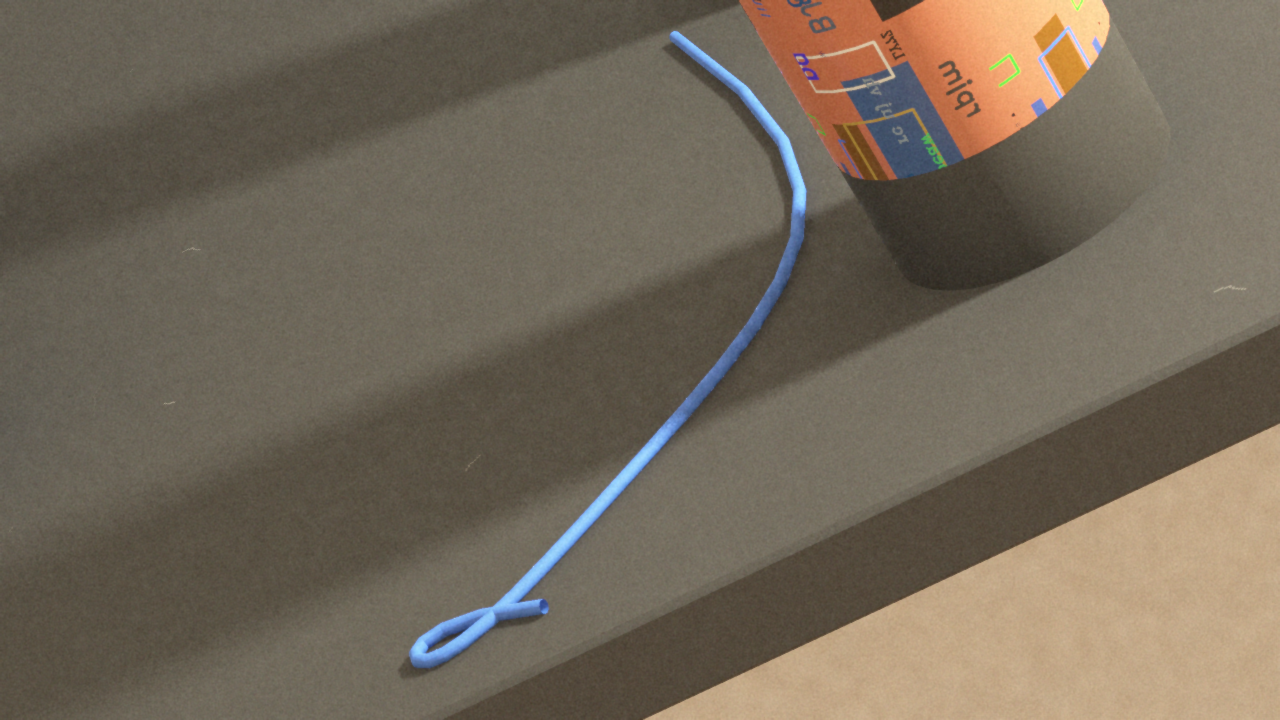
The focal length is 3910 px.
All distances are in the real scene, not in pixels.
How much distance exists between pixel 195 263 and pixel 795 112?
270 mm

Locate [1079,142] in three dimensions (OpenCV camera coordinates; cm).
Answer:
(12.1, -6.0, 107.8)

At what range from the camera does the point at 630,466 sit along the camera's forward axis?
1.110 meters

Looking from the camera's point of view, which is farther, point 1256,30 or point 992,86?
point 1256,30

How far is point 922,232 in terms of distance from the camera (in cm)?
109.4

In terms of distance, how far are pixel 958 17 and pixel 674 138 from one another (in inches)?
9.69

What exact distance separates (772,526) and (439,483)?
0.156 meters

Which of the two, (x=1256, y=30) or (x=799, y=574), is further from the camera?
(x=1256, y=30)

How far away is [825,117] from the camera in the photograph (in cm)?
108.7

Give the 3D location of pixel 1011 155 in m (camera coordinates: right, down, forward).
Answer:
(0.102, -0.056, 1.073)

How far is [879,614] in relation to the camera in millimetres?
2019

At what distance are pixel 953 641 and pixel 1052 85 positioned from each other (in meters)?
0.983

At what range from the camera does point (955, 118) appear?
1.066 m

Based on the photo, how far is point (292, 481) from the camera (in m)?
1.227

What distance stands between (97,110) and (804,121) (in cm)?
45.7

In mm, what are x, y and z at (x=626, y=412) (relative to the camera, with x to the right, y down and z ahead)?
(-4, 15, 1147)

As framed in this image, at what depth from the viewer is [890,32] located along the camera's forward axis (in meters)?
1.054

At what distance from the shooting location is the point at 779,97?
1271 mm

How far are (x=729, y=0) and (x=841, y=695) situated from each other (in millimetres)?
752

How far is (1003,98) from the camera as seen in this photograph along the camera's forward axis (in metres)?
1.065

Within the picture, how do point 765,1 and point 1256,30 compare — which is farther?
point 1256,30
